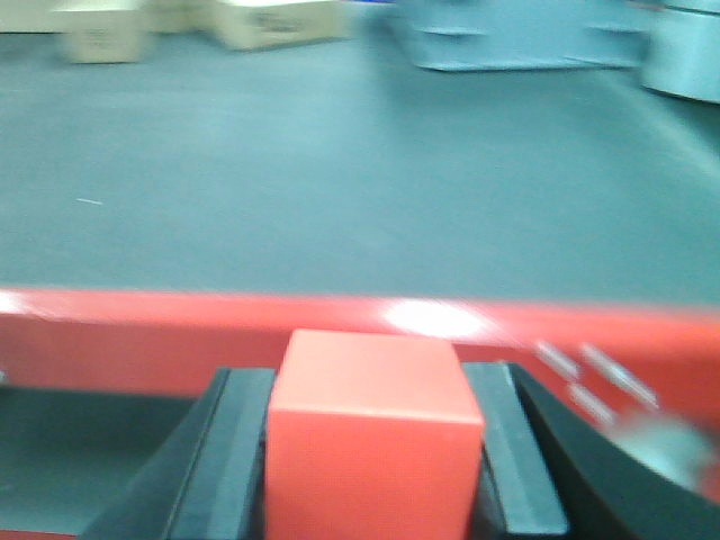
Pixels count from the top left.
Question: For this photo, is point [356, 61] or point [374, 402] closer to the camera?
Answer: point [374, 402]

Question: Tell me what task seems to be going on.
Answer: Picking up or moving a block

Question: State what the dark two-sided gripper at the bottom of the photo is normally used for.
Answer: Grasping and holding objects

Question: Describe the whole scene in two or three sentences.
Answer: A dark gripper holds a reddish-orange block at the bottom of the view, in front of a glossy red edge. Beyond the edge is a flat dark green surface, with pale boxes at the back left and light blue objects at the back right. Some small, blurry metallic and pale items lie at the lower right.

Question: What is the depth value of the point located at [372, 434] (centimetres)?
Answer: 8.4cm

